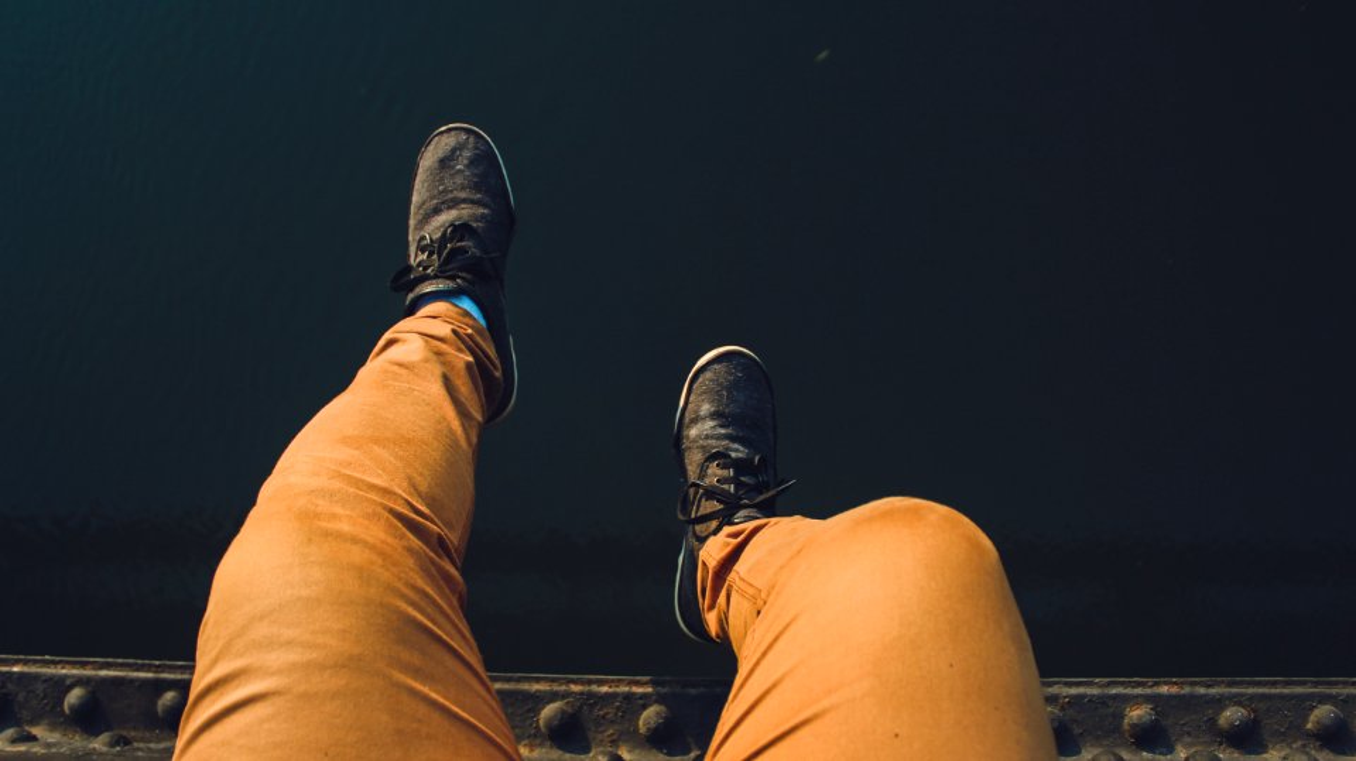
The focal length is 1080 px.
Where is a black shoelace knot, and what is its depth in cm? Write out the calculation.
Position in the image: (730, 490)
Endpoints: (678, 507), (794, 480)
Apparent span = √((794 − 678)² + (507 − 480)²) = 119 px
Actual span ≈ 10.5 cm
Distance = focal length × actual span ÷ apparent span = 1080 × 10.5 ÷ 119 = 95.3 cm
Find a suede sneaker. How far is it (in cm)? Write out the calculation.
Position in the image: (722, 462)
Endpoints: (694, 637), (739, 346)
Apparent span = √((739 − 694)² + (637 − 346)²) = 294 px
Actual span ≈ 26.5 cm
Distance = focal length × actual span ÷ apparent span = 1080 × 26.5 ÷ 294 = 97.3 cm
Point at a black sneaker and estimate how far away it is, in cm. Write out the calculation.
Position in the image: (462, 235)
Endpoints: (448, 124), (493, 421)
Apparent span = √((493 − 448)² + (421 − 124)²) = 300 px
Actual span ≈ 28.1 cm
Distance = focal length × actual span ÷ apparent span = 1080 × 28.1 ÷ 300 = 101.2 cm
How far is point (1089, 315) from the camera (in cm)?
99.0
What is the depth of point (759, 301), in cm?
101.3
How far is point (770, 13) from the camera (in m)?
1.056
